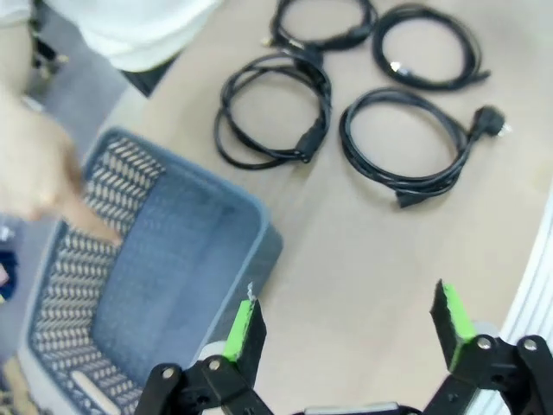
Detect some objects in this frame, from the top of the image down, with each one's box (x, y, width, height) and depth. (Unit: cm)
coiled black cable: [270, 0, 108, 53], 38.6 cm
coiled black cable: [372, 3, 119, 88], 34.9 cm
coiled black cable: [213, 53, 118, 117], 39.8 cm
coiled black cable: [339, 87, 166, 121], 31.6 cm
blue plastic basket: [29, 130, 253, 285], 38.6 cm

